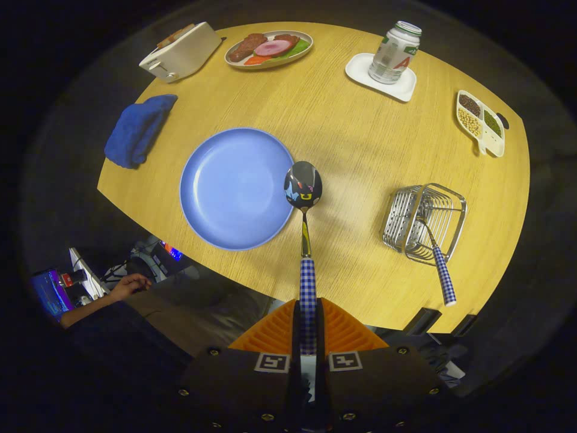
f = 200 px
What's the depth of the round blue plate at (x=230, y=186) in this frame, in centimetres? About 32.2 centimetres.
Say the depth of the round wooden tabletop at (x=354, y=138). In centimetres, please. About 29.2 centimetres.
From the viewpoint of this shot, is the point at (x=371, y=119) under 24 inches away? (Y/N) Y.
